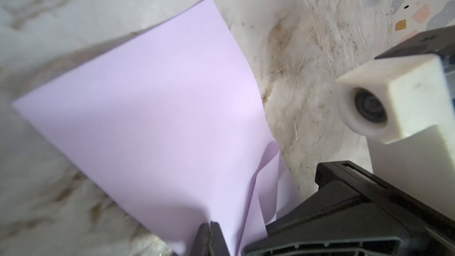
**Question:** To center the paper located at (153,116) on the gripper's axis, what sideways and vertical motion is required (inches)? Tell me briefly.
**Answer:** Move 0.9 inches left and 2.4 inches up.

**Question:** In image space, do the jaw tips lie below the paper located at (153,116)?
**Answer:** Yes.

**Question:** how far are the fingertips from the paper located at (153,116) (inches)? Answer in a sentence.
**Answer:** The distance from the fingertips to the paper located at (153,116) is 2.6 inches.

